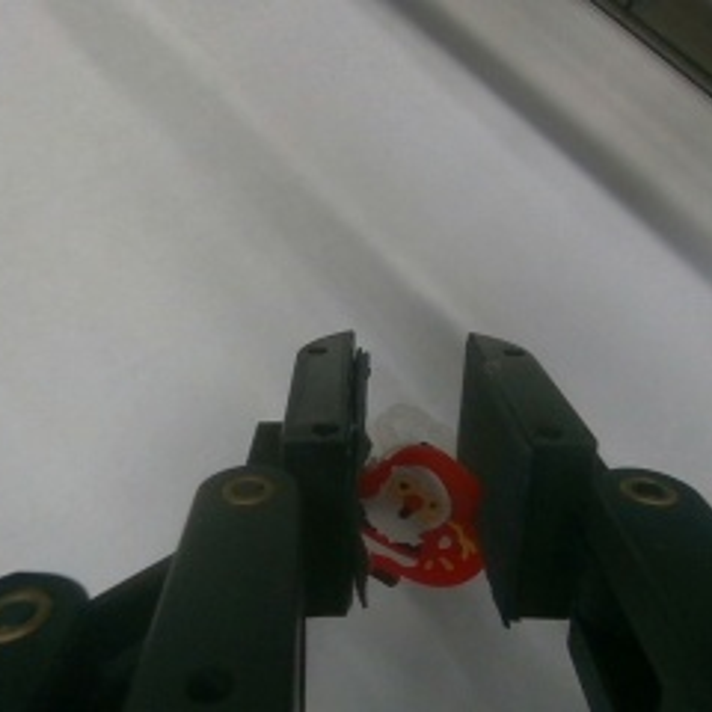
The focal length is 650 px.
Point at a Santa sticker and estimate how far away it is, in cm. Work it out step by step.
Pixel: (419, 490)
Opposite edges: (417, 446), (423, 583)
Size in pixels = sqrt((423 - 417)^2 + (583 - 446)^2) = 137 px
Actual size ≈ 2.0 cm
Depth = focal length * actual size / size in pixels = 650 * 2.0 / 137 = 9.5 cm
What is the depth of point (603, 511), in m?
0.07
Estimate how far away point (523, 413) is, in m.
0.08
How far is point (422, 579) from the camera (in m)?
0.09
